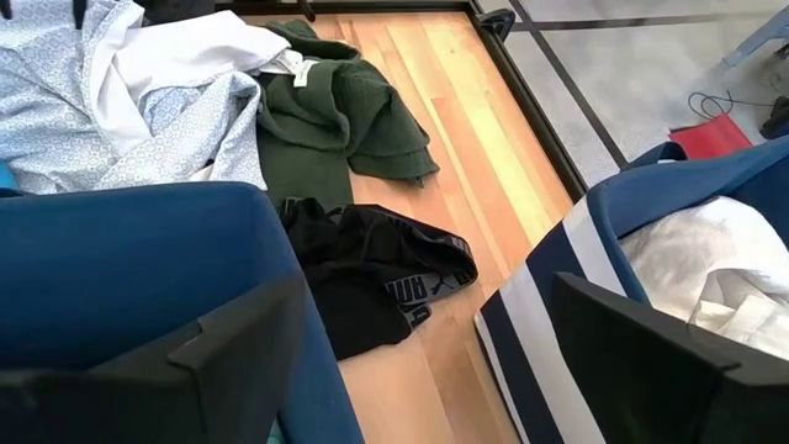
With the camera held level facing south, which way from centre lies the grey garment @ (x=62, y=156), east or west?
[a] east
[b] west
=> a
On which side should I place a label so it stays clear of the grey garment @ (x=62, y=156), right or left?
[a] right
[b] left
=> a
